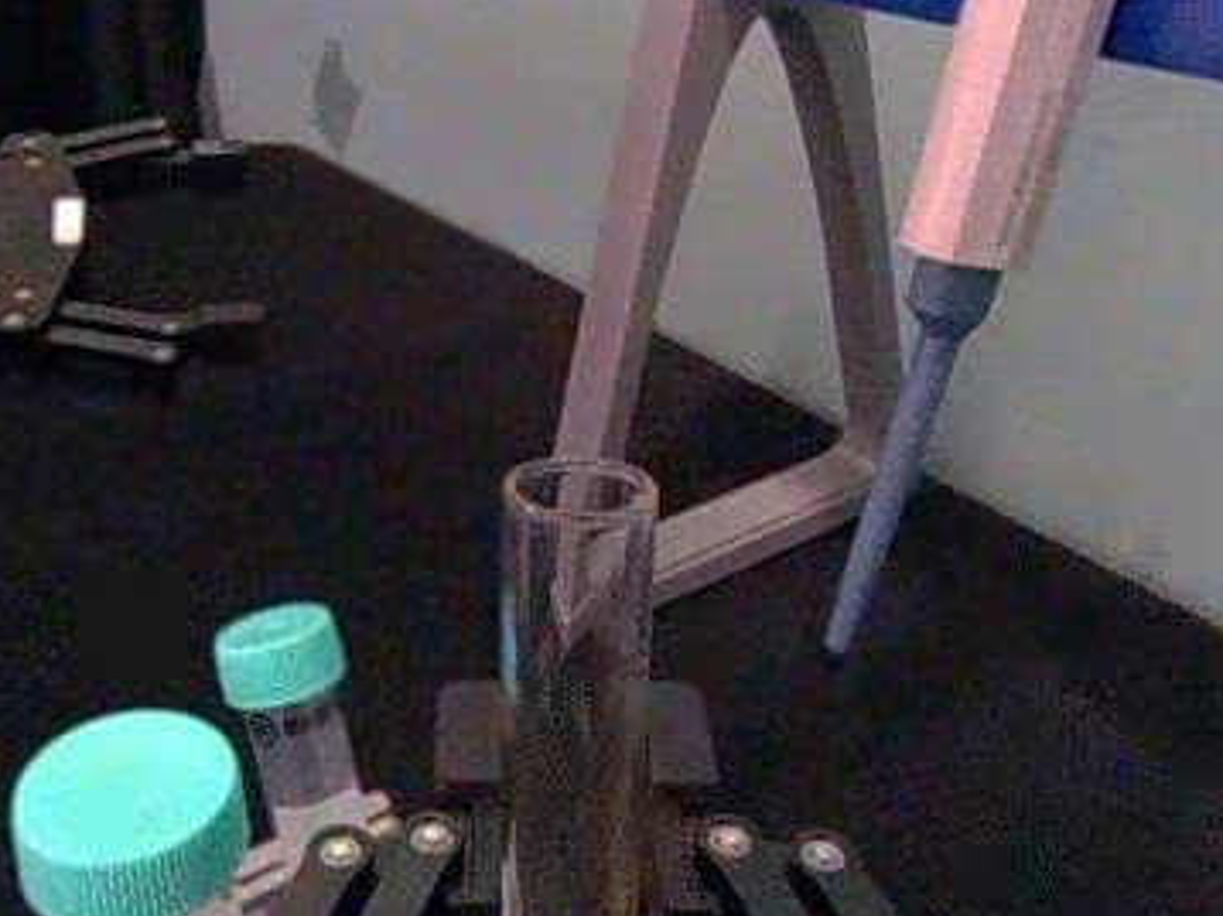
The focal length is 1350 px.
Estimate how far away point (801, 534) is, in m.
0.48
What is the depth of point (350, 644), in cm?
43.2
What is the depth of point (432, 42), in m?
0.77
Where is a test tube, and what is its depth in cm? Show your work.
Pixel: (596, 828)
Edges: (512, 727), (642, 728)
Span in pixels = √((642 − 512)² + (728 − 727)²) = 130 px
Physical span ≈ 1.4 cm
Depth = focal length × physical span ÷ span in pixels = 1350 × 1.4 ÷ 130 = 14.5 cm
